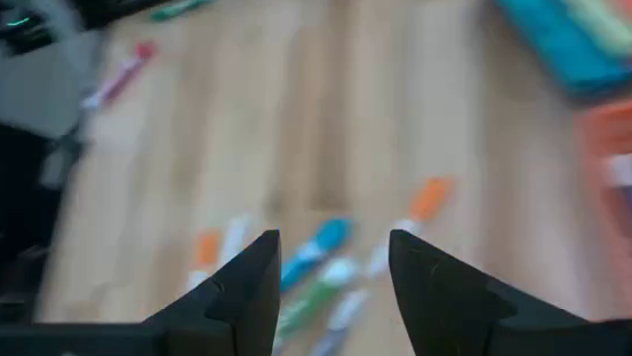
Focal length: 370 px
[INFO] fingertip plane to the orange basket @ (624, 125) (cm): 9.9
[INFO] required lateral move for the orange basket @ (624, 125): right
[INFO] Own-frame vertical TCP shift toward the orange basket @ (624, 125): up
